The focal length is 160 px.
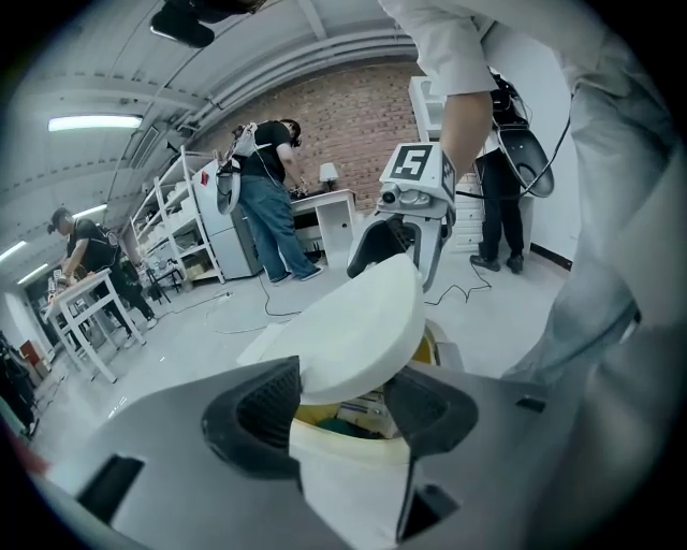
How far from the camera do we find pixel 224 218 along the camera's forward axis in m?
1.64

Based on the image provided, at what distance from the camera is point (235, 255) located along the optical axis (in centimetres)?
184.1

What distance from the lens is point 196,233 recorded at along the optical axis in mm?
2287

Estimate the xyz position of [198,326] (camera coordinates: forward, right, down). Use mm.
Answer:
(1102, -1253, 420)

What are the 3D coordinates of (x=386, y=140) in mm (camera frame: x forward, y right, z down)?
(1532, 529, -1627)

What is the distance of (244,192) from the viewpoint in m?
1.11

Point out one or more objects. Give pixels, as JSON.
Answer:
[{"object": "cream plastic lid", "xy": [353, 329]}]

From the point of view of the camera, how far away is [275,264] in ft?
5.04

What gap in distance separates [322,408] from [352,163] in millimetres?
2221

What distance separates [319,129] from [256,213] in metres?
1.40

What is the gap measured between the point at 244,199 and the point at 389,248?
1401mm

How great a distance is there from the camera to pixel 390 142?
153.9 centimetres

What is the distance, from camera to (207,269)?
224.8 centimetres

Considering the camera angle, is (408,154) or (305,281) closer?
(408,154)

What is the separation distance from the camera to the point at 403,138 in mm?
1486

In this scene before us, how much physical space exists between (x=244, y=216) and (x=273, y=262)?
0.87 metres

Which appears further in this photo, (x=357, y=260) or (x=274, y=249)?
(x=274, y=249)
